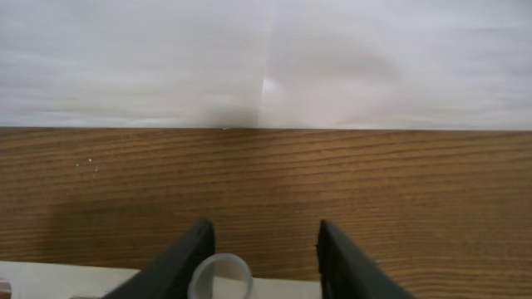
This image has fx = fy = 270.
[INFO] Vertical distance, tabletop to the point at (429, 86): 5.8 cm.
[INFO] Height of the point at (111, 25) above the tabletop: 10.2 cm.
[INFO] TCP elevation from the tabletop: 11.2 cm.
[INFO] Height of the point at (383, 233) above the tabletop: 0.0 cm.
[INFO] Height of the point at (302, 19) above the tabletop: 11.5 cm.
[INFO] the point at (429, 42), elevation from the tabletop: 10.0 cm.
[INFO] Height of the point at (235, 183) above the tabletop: 0.0 cm.
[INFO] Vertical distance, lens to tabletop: 21.0 cm.
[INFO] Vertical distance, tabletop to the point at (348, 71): 7.3 cm.
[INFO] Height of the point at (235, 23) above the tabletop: 11.0 cm.
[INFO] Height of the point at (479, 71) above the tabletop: 7.4 cm.
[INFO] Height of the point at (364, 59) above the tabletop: 8.5 cm.
